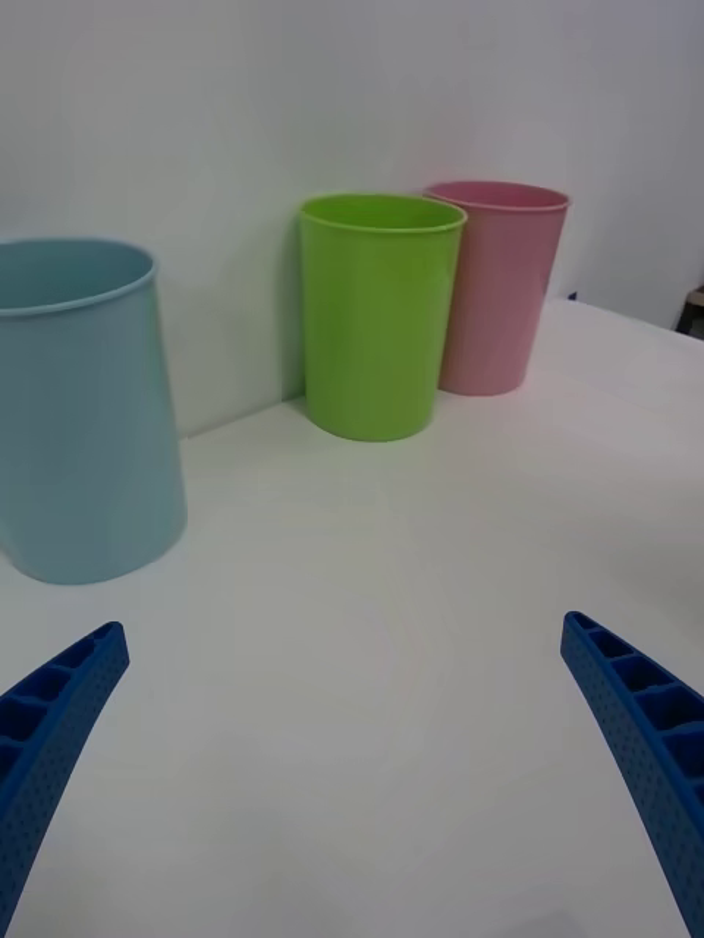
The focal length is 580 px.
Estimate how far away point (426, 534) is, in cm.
50.9
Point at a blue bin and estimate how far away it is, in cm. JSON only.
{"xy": [88, 444], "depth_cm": 38.5}
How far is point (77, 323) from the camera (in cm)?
33.7
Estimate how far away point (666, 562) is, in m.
0.474
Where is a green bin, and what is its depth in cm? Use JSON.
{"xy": [377, 295], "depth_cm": 53.2}
